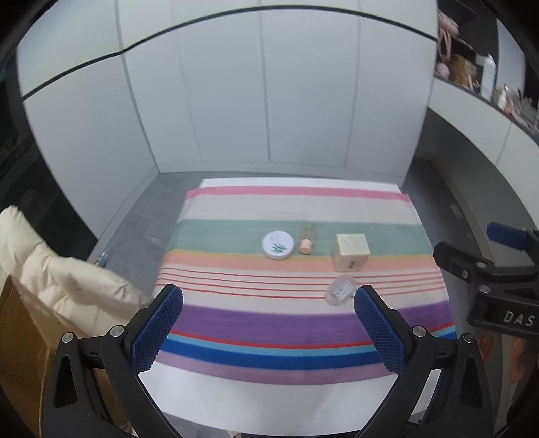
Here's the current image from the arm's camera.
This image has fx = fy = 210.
Compute the depth of the round white tin in camera coordinates. A rough figure will do. Tell me briefly.
Roughly 37 cm from the viewpoint.
Compute the depth of the beige box in camera coordinates. A rough figure will do. Tell me briefly.
Roughly 31 cm from the viewpoint.
Compute the depth of the small pink-capped bottle in camera coordinates. A rough figure will do. Tell me briefly.
Roughly 37 cm from the viewpoint.
Compute the depth of the tabletop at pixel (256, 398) in camera coordinates. A rough figure will do. Tell me briefly.
Roughly 21 cm from the viewpoint.
Teleop here, how wide is the round white tin so I can set the jaws? A rough figure will do. Tell me briefly.
Probably around 6 cm.
